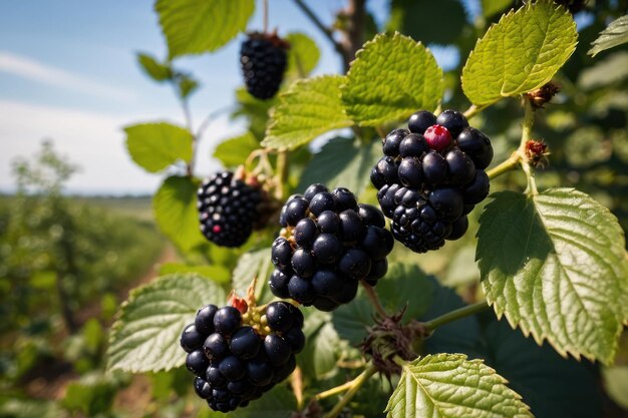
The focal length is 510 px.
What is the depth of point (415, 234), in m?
0.088
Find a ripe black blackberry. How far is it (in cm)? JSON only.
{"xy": [431, 178], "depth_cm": 8.6}
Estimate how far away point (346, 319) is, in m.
0.138
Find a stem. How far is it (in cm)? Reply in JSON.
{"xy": [523, 146], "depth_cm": 9.5}
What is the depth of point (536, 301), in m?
0.087
